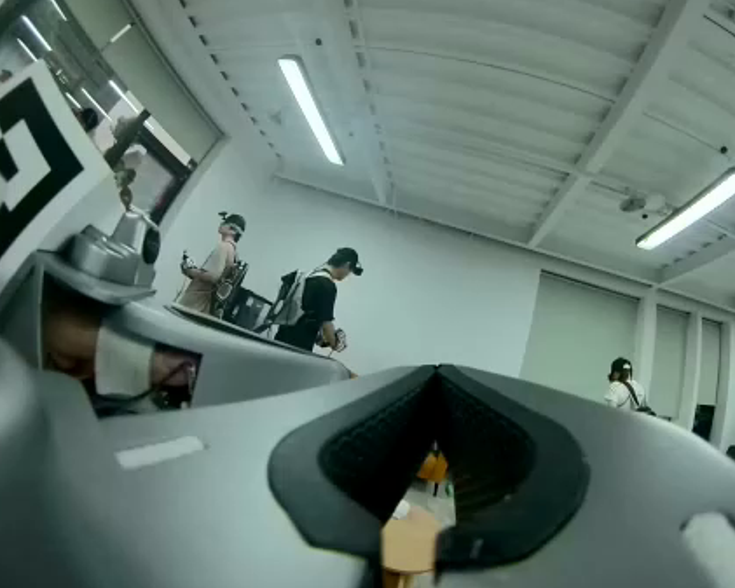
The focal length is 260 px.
what is distance of the spot at (650, 384) to the camera
[metres] -> 2.1
how far away is the spot at (631, 253) from the camera in this shot
[metres] -> 2.0
In this photo, does the spot at (475, 135) lie less than 3.7 metres from the point the shot was taken from? Yes or no? -> Yes
Along the viewing direction, how far away is the spot at (643, 381) in metres? -> 2.1
How far into the scene is the spot at (480, 182), counting from the camera in metres? -> 2.2
From the spot at (632, 299), how far is the spot at (631, 253) in metres? -> 0.8
What is the distance between the camera and the spot at (632, 299) in metres? -> 2.3
What's the depth of the spot at (393, 157) in this frame in metres? -> 2.5
